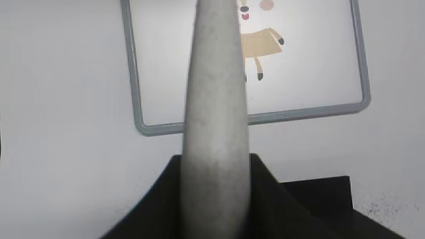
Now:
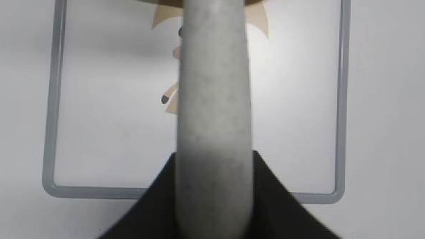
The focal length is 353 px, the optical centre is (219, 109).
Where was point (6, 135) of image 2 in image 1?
[101, 95]
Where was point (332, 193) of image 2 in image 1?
[361, 102]
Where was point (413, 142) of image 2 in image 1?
[420, 49]
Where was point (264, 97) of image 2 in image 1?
[292, 33]
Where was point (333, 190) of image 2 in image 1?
[361, 99]
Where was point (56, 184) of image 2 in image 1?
[146, 124]
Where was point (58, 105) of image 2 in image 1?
[135, 66]
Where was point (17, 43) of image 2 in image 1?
[96, 25]
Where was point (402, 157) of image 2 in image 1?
[413, 63]
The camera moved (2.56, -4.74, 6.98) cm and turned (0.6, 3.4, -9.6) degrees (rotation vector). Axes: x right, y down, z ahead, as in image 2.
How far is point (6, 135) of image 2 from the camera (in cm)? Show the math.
Same point in image 1: (101, 95)
Lens distortion: small
Without the rotation = (101, 95) rotated by (-0.6, -3.4, 9.6) degrees = (81, 77)
Disparity in x = 81 - 6 = 75 px
Pixels from centre = 81 - 219 = -138 px
Depth = (focal length * move right - pixels from centre * move ahead) / disparity = (353 * 2.56 - (-138) * 6.98) / 75 = (903.68 - (-963.24)) / 75 = 1866.92 / 75 = 24.9 cm
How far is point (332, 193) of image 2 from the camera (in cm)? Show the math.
Same point in image 1: (361, 102)
Lens distortion: small
Without the rotation = (361, 102) rotated by (-0.6, -3.4, 9.6) degrees = (336, 127)
Disparity in y = 127 - 193 = -66 px
Pixels from centre = 127 - 109 = 18 px
Depth = (focal length * move down - pixels from centre * move ahead) / disparity = (353 * (-4.74) - 18 * 6.98) / (-66) = (-1673.22 - 125.64) / (-66) = -1798.86 / (-66) = 27.3 cm
